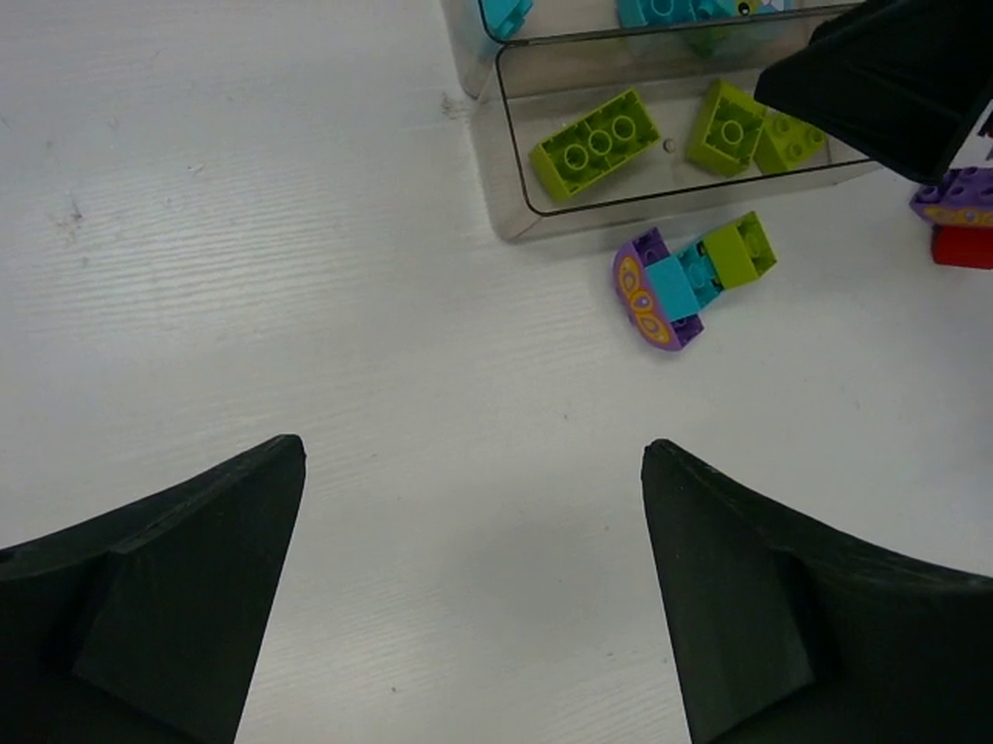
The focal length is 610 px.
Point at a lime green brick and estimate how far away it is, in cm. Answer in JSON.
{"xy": [601, 143], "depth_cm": 32.0}
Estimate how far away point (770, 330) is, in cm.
36.5
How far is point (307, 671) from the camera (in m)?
0.308
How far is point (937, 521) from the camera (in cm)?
39.3
